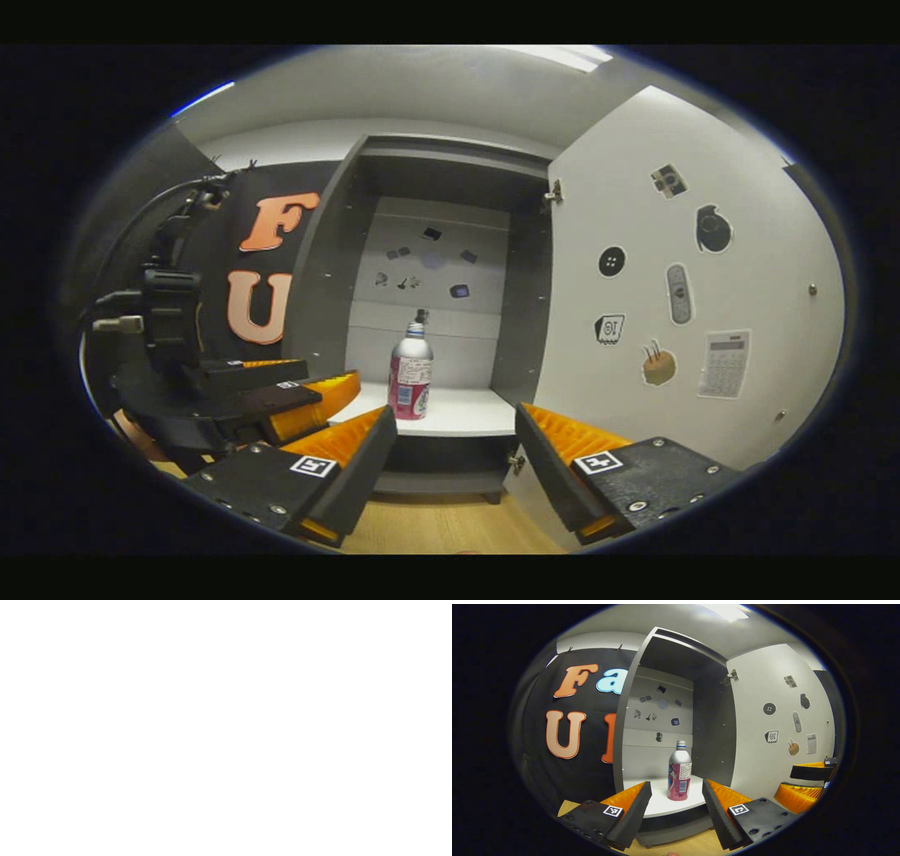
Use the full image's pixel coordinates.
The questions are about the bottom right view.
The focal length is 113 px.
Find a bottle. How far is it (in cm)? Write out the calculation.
Pixel: (680, 771)
Endpoints: (668, 769), (691, 771)
Size in pixels = sqrt((691 - 668)^2 + (771 - 769)^2) = 23 px
Actual size: about 6.1 cm
Distance = focal length * actual size / size in pixels = 113 * 6.1 / 23 = 30.0 cm
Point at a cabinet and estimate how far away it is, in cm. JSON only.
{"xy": [634, 720], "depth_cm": 46.5}
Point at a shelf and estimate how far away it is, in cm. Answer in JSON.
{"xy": [662, 804], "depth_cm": 24.9}
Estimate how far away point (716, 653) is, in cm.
36.0
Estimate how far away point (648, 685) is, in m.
0.509
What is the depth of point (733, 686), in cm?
37.7
